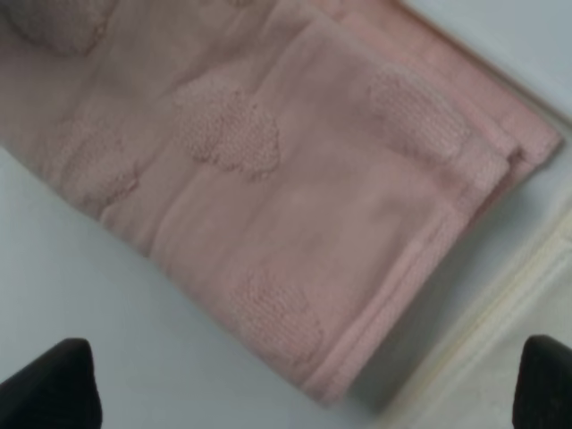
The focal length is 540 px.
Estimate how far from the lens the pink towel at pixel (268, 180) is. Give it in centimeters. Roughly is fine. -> 20 cm
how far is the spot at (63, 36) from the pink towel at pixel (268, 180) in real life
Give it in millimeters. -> 97 mm
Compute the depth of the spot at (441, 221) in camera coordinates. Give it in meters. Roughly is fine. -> 0.19 m
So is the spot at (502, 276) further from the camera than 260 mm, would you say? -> no
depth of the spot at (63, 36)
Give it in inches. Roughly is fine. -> 8 in
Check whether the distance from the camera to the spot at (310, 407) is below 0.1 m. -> no
